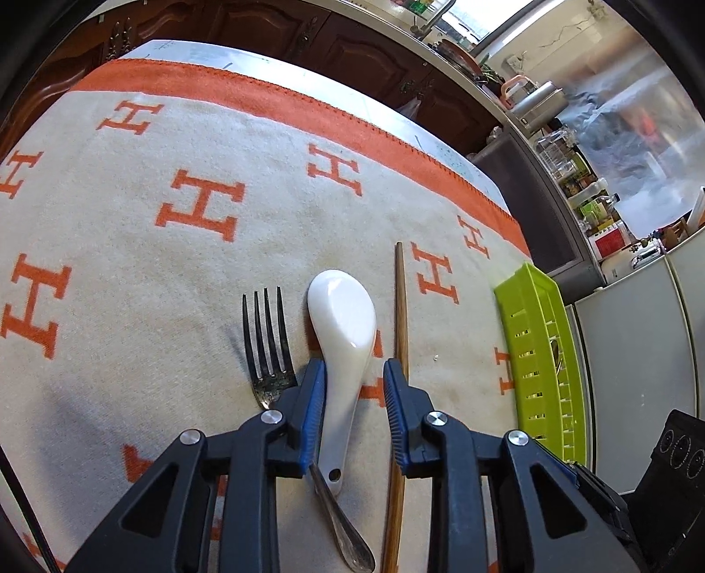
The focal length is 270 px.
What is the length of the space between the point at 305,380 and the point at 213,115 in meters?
0.202

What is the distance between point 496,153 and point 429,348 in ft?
3.208

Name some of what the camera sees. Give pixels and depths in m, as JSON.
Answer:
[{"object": "fork", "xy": [275, 383], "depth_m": 0.115}, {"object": "white spoon", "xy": [342, 318], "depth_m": 0.129}]

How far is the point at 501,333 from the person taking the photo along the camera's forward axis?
237 mm

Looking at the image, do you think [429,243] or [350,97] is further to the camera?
[350,97]

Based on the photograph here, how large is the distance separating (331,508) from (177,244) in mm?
149

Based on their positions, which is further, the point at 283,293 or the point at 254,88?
the point at 254,88

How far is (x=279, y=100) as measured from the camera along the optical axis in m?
0.201

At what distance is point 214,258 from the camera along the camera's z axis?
0.122 meters

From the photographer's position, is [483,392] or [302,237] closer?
[302,237]

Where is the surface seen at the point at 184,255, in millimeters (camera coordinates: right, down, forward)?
(-81, -21, 114)

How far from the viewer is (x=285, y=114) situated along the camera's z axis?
0.196 meters

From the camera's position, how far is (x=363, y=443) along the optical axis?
0.126 metres

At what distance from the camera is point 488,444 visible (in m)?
0.068

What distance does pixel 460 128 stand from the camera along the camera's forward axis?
2.672ft

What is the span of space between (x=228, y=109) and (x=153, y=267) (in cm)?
15.2

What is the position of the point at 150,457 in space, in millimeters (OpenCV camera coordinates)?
(-82, 65, 73)

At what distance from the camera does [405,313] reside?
0.567ft
